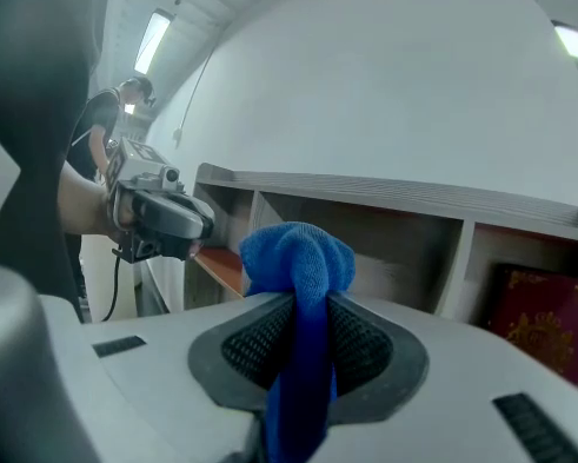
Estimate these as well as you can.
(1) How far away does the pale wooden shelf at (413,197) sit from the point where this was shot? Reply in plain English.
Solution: Roughly 0.241m.
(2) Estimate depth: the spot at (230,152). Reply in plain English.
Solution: 0.676m, roughly.
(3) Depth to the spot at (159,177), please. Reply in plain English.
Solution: 0.219m from the camera.
